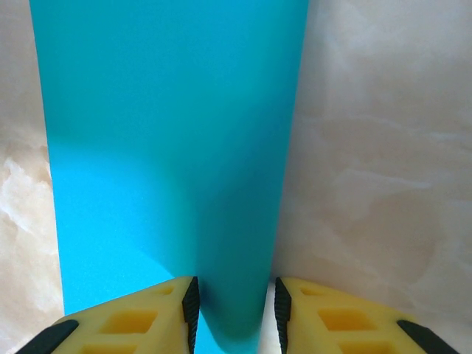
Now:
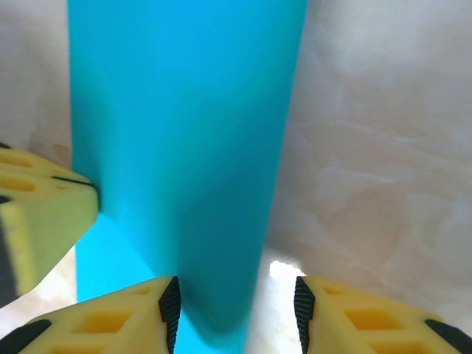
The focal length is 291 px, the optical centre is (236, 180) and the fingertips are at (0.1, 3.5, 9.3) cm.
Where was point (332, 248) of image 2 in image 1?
[353, 263]
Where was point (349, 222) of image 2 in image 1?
[373, 233]
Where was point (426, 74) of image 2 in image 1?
out of view
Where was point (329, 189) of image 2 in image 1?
[348, 195]
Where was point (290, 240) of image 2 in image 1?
[303, 252]
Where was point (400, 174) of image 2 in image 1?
[435, 177]
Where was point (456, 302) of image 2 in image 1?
out of view
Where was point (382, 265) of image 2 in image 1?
[412, 284]
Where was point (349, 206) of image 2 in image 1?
[372, 215]
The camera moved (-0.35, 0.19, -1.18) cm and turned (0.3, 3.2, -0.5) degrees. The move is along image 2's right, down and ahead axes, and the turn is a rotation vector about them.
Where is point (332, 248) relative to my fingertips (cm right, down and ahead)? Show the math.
Same point in image 1: (353, 263)
Lens distortion: small
Corrected for the turn = (353, 263) rotated by (-0.3, -3.2, 0.5) degrees = (334, 264)
Disparity in y = 264 − 248 = 16 px
Pixels from centre = 264 − 180 = 84 px
Depth = (focal length × move down − pixels from centre × move ahead) / disparity = (291 × 0.19 − 84 × (-1.18)) / 16 = (55.29 − (-99.12)) / 16 = 154.41 / 16 = 9.7 cm
Right of the camera = (x − centre x) × depth / focal length = (332 − 236) × 9.7 / 291 = 3.2 cm
Down from the camera = (y − centre y) × depth / focal length = (248 − 180) × 9.7 / 291 = 2.3 cm
Offset = (right, down, depth) − fingertips = (3.2, 2.3, 9.7) − (0.1, 3.5, 9.3) = (3.1, -1.2, 0.4) cm
Would closing now pinch that exact spot? maybe
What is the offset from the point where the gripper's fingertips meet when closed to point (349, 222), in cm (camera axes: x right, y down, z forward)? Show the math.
Same point in image 1: (373, 233)
Lens distortion: small
Corrected for the turn = (373, 233) rotated by (-0.3, -3.2, 0.5) degrees = (353, 234)
Disparity in y = 234 − 222 = 12 px
Pixels from centre = 234 − 180 = 54 px
Depth = (focal length × move down − pixels from centre × move ahead) / disparity = (291 × 0.19 − 54 × (-1.18)) / 12 = (55.29 − (-63.72)) / 12 = 119.01 / 12 = 9.9 cm
Right of the camera = (x − centre x) × depth / focal length = (349 − 236) × 9.9 / 291 = 3.8 cm
Down from the camera = (y − centre y) × depth / focal length = (222 − 180) × 9.9 / 291 = 1.4 cm
Offset = (right, down, depth) − fingertips = (3.8, 1.4, 9.9) − (0.1, 3.5, 9.3) = (3.7, -2.1, 0.6) cm
Would closing now pinch that exact spot? maybe
